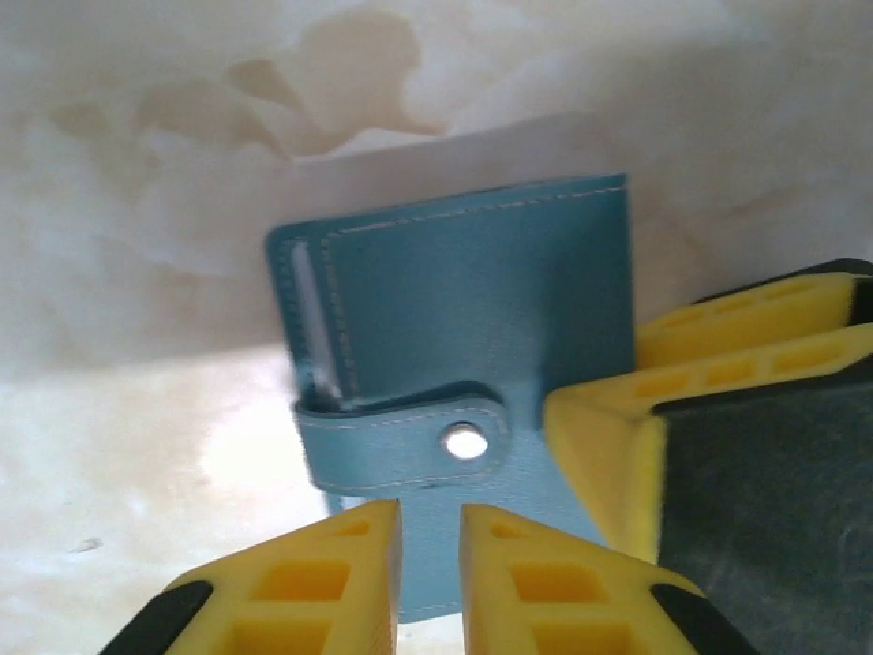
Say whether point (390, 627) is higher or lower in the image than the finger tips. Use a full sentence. Point (390, 627) is lower in the image.
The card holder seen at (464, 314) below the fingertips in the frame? No.
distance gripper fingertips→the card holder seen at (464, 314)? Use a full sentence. The Euclidean distance from the gripper fingertips to the card holder seen at (464, 314) is 4 centimetres.
